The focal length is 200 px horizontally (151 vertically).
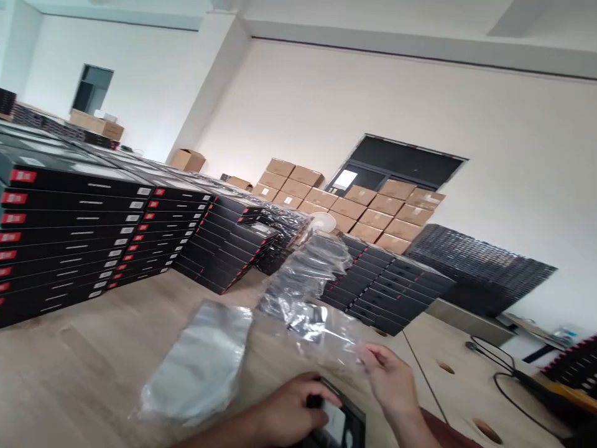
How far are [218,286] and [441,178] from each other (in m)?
2.924

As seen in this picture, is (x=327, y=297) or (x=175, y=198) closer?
(x=175, y=198)

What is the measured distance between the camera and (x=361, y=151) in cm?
265.8

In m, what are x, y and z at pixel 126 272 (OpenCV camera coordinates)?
(-0.391, 0.147, 0.405)

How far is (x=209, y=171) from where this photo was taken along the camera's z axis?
128.48 inches

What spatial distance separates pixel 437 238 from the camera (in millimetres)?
2482

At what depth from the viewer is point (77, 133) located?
1.045 m

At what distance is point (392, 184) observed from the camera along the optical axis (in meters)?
2.218

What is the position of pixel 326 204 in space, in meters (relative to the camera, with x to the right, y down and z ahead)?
(0.316, -0.318, 2.448)

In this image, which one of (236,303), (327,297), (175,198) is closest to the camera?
(175,198)

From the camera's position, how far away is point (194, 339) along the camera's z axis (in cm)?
38.4

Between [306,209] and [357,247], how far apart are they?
176.0cm

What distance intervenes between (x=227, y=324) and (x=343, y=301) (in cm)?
48.3

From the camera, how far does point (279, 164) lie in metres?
2.411

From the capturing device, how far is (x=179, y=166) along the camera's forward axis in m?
3.030

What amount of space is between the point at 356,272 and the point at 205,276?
20.48 inches

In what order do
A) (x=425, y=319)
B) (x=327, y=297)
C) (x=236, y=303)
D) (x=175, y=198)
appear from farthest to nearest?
(x=425, y=319) → (x=327, y=297) → (x=236, y=303) → (x=175, y=198)

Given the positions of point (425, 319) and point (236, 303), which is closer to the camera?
point (236, 303)

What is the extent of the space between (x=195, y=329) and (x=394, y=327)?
27.45 inches

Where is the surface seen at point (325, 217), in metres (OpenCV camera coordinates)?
(0.276, -0.092, 2.224)

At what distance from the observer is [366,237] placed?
2380 mm

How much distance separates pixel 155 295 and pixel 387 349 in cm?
52.6

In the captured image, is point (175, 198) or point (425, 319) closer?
point (175, 198)
